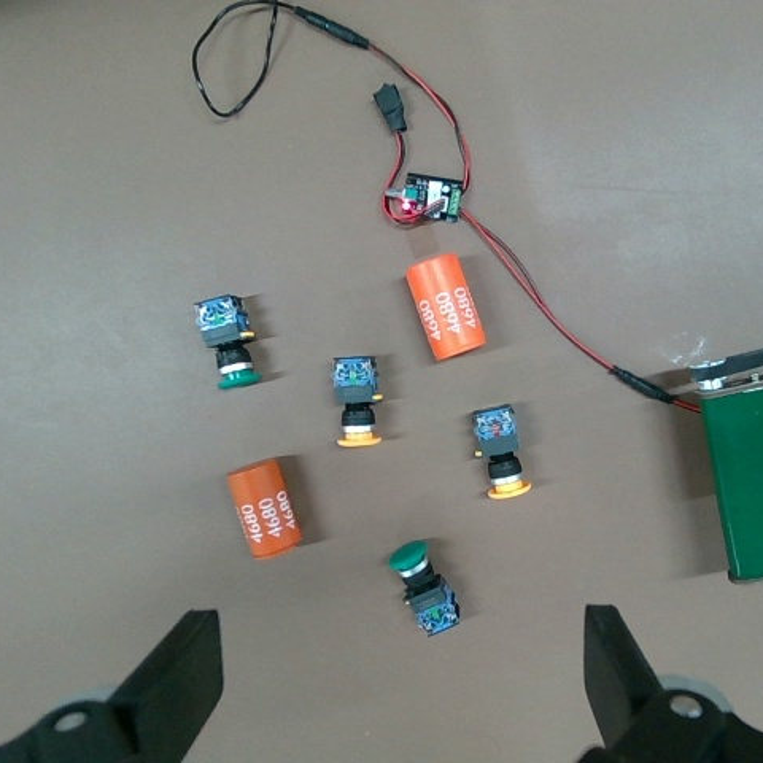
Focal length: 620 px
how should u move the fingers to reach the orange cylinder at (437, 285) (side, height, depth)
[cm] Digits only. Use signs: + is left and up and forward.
[-0.4, 11.6, 34.9]
